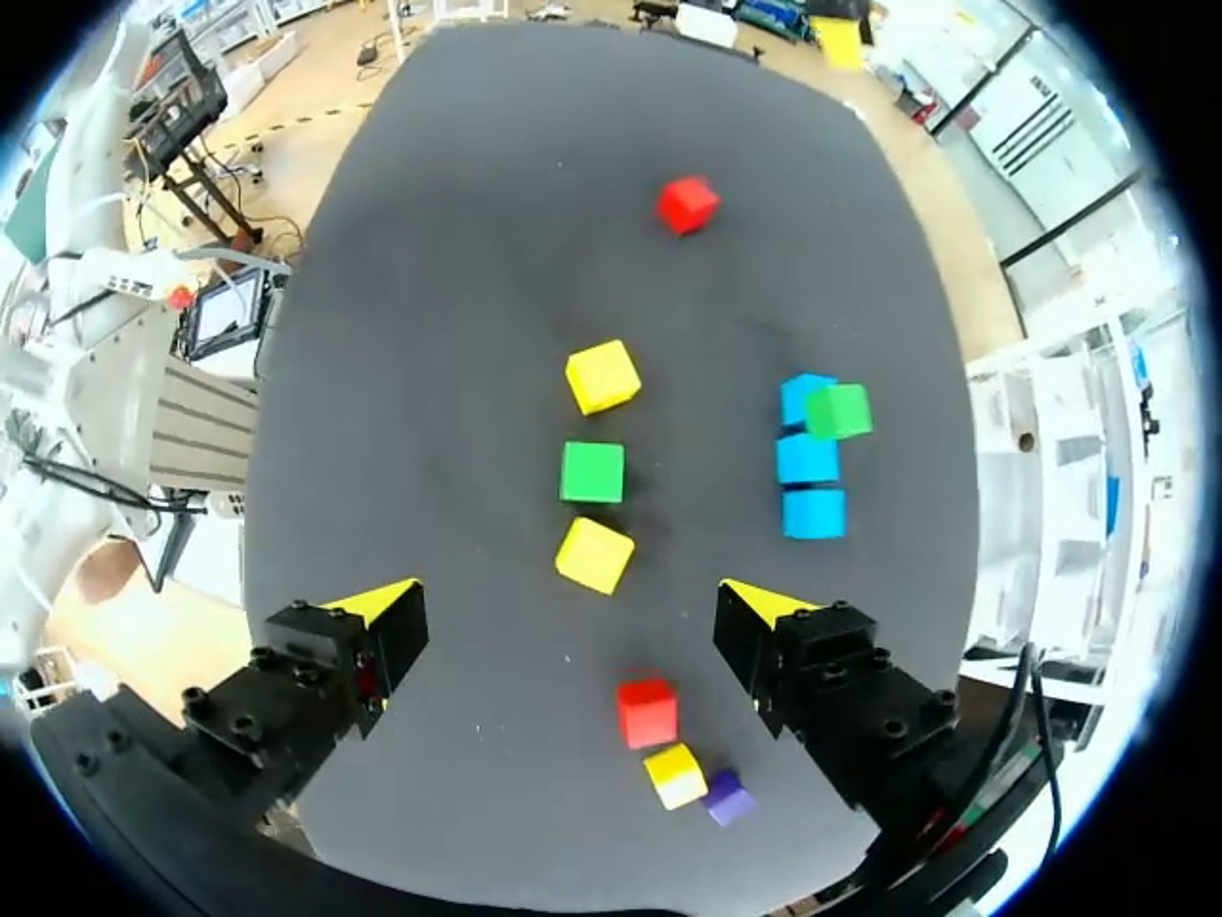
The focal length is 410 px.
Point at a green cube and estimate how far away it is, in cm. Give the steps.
Position in the image: (592, 469)
Edges: (563, 471), (624, 474)
Size in pixels = √((624 − 563)² + (474 − 471)²) = 61 px
Real size ≈ 3.1 cm
Depth = focal length × real size / size in pixels = 410 × 3.1 / 61 = 20.8 cm
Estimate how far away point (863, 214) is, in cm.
30.5
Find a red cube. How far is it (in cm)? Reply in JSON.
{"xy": [646, 702], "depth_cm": 19.1}
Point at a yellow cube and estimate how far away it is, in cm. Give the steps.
Position in the image: (604, 381)
Edges: (591, 349), (614, 405)
Size in pixels = √((614 − 591)² + (405 − 349)²) = 61 px
Real size ≈ 3.3 cm
Depth = focal length × real size / size in pixels = 410 × 3.3 / 61 = 22.2 cm
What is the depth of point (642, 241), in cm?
26.0
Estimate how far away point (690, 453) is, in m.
0.240
